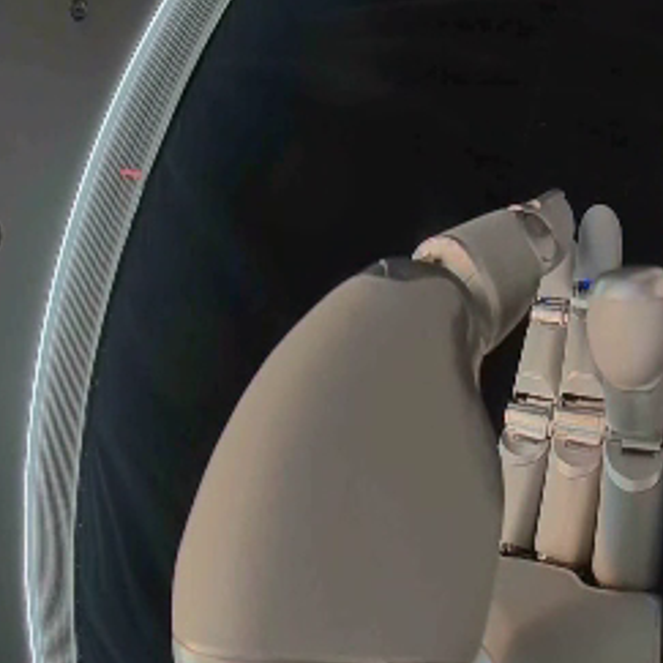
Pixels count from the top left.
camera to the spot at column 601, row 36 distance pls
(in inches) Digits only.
18.5
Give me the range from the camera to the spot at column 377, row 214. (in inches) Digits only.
26.8
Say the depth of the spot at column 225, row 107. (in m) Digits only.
1.102
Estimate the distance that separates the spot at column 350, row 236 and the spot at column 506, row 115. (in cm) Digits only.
33.6
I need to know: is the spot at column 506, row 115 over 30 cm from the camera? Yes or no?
yes
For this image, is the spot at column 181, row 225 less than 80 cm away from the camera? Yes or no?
no
